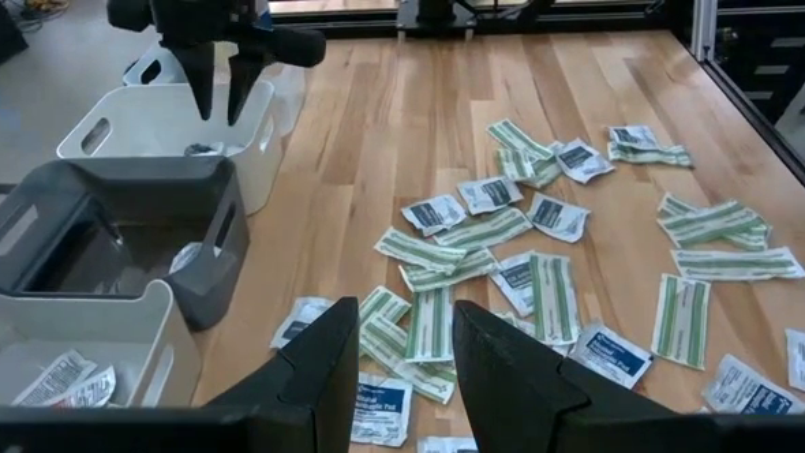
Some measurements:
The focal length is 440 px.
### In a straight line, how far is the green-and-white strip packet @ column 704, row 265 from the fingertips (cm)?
37.9 centimetres.

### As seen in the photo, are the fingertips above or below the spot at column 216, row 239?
Below.

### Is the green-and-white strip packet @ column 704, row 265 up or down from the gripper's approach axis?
Down.

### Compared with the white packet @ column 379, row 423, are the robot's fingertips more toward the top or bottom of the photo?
Top.

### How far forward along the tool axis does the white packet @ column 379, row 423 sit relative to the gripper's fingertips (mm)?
146 millimetres.

